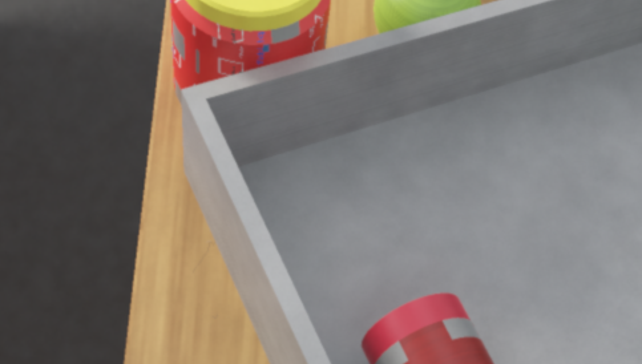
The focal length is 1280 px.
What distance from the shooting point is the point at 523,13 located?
2.348 feet

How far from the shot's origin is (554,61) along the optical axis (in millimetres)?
774

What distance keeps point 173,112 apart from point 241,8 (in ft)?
0.384

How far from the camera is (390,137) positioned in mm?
744

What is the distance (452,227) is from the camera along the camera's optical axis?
0.713 meters

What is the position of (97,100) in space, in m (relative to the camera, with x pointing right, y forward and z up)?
(-0.294, 1.714, 0.108)

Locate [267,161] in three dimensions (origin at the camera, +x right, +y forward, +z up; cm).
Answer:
(-3.0, 72.9, 1.2)

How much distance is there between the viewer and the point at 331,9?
798 millimetres

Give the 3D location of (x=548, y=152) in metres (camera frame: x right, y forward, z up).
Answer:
(0.134, 0.746, 0.018)

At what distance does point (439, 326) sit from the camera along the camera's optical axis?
24.24 inches

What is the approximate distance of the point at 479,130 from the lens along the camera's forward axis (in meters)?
0.751

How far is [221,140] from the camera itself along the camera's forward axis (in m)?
0.646

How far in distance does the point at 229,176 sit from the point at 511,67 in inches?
8.30

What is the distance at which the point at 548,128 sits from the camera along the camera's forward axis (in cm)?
75.6
